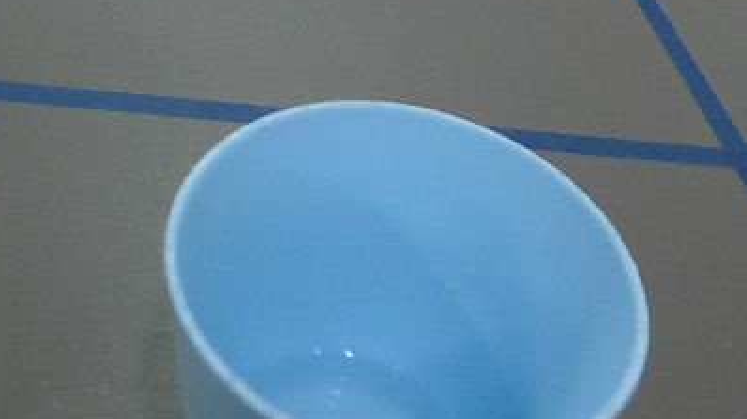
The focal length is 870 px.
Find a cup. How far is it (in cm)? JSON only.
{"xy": [412, 312], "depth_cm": 19.1}
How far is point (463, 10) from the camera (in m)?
0.365
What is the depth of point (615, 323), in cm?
13.9
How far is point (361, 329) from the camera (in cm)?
19.8
